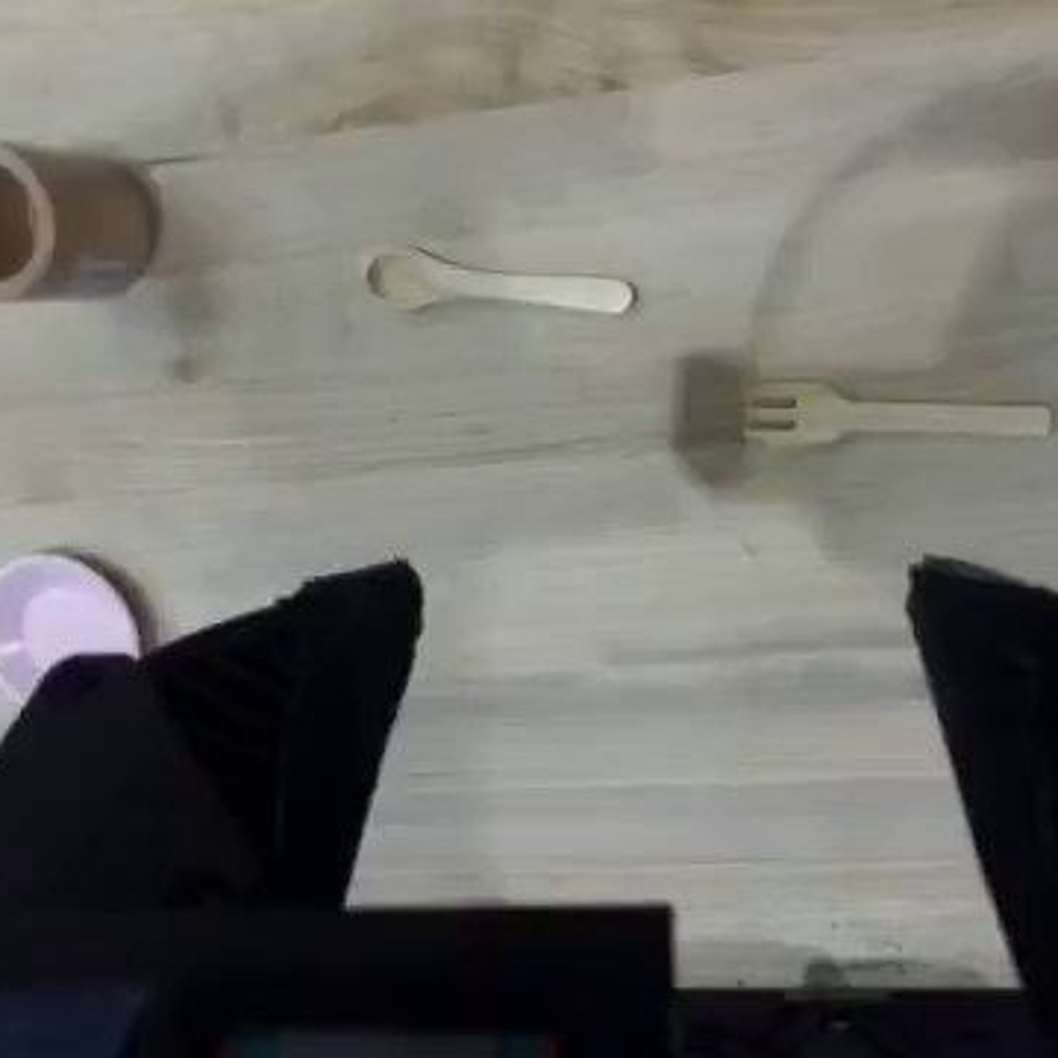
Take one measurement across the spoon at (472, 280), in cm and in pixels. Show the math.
True size ≈ 11.0 cm
Opposite edges: (365, 277), (632, 285)
Size in pixels = √((632 - 365)² + (285 - 277)²) = 267 px
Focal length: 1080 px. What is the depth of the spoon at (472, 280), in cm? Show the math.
Depth = focal length × true size / size in pixels = 1080 × 11.0 / 267 = 44.5 cm
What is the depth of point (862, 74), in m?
0.39
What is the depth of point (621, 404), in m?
0.43
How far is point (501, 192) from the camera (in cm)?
41.8
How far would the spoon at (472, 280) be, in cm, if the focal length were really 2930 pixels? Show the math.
Depth = focal length × true size / size in pixels = 2930 × 11.0 / 267 = 120.7 cm
